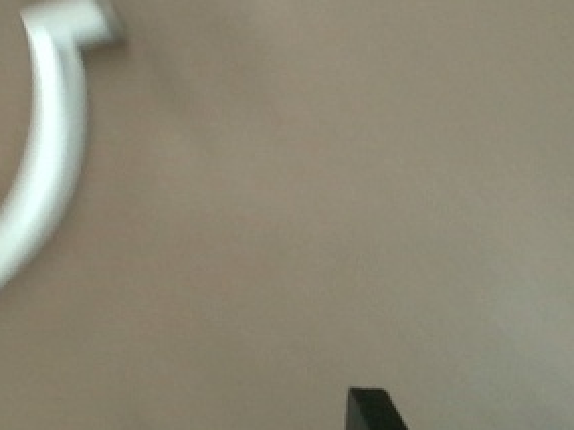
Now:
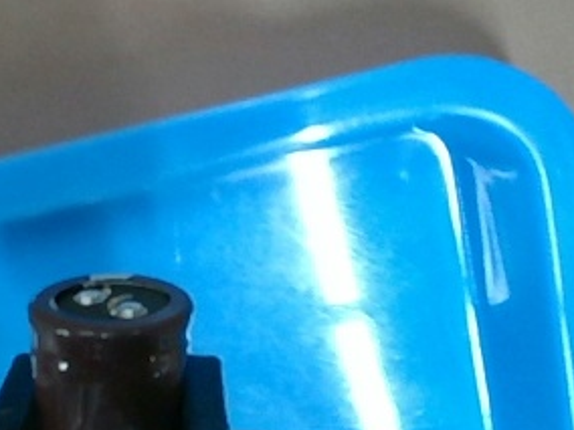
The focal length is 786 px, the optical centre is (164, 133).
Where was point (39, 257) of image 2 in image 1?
out of view
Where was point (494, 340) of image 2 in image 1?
out of view
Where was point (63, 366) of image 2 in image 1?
moved
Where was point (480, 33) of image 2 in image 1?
out of view
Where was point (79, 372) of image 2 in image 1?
moved
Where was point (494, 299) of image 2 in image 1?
out of view
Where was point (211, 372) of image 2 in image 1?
on the gripper
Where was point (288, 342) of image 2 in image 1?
out of view
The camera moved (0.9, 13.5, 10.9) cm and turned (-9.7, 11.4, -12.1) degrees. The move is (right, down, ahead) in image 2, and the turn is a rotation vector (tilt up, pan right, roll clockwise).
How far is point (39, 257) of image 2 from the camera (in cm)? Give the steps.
Match in image 1: out of view, so can't triangulate
Depth ~ 21.5 cm
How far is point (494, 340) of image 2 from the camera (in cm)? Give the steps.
Match in image 1: out of view, so can't triangulate
Depth ~ 21.6 cm
